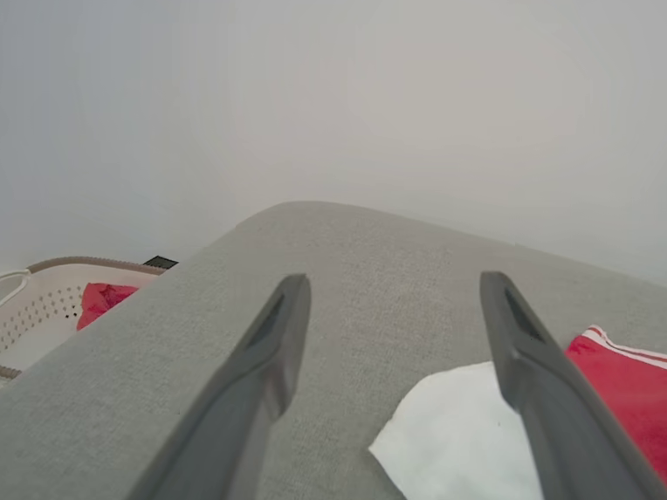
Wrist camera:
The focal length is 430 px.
Q: Which is further off, the pale wall located at (403, 43) or the cream perforated basket located at (32, 317)?
A: The cream perforated basket
Q: Quick one: depth of the surface at (454, 340) in centimetres?
A: 30.6 centimeters
Q: I'm checking: the surface at (67, 488) further than 60 centimeters from the camera?
A: No
Q: Which is the more faraway one, the surface at (192, 382) or the surface at (110, 265)?
A: The surface at (110, 265)
